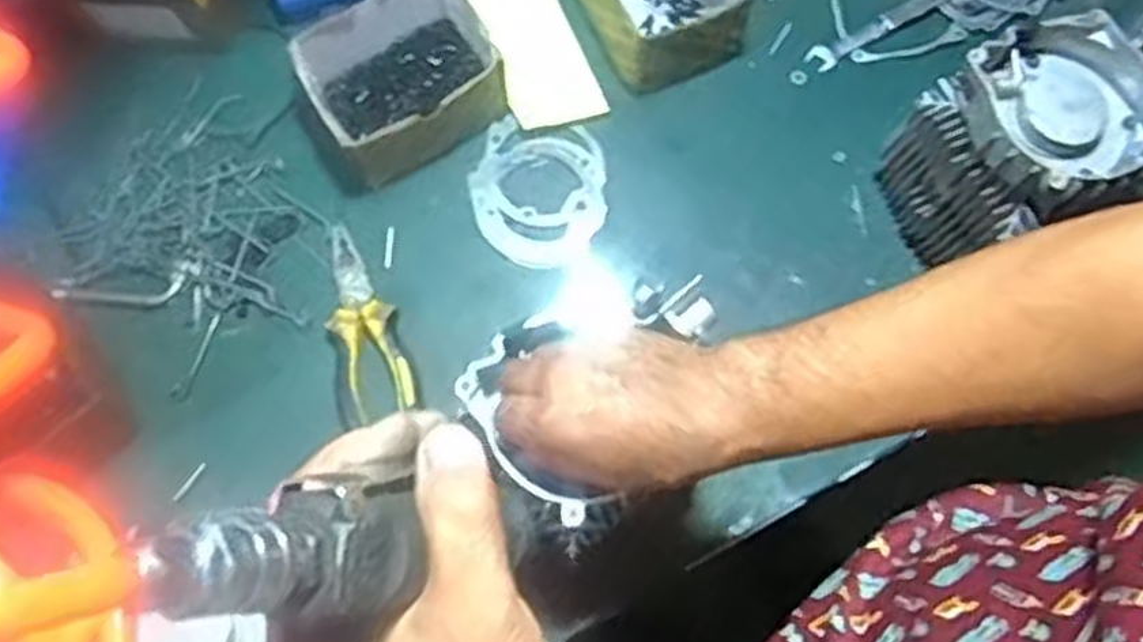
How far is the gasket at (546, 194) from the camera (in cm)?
86.1
